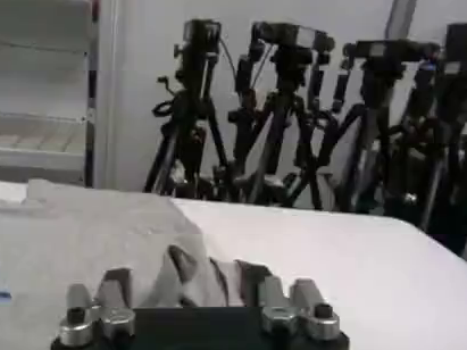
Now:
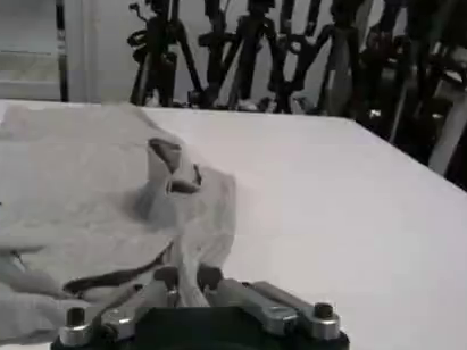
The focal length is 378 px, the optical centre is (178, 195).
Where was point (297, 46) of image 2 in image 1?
[323, 121]
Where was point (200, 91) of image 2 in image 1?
[226, 166]
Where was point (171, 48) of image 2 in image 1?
[199, 123]
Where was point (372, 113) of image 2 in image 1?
[407, 196]
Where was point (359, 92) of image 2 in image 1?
[391, 173]
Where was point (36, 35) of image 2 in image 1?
[64, 101]
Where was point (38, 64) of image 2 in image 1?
[63, 131]
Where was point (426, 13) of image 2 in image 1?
[458, 97]
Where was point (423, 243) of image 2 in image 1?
out of view
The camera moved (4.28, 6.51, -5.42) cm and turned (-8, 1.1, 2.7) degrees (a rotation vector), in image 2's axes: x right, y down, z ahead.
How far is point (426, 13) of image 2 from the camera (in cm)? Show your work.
Same point in image 1: (458, 97)
Lens distortion: too large to triangulate
Depth by eye: about 110.9 cm
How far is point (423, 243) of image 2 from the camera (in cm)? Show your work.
Same point in image 1: out of view, so can't triangulate
Depth by eye: about 29.4 cm
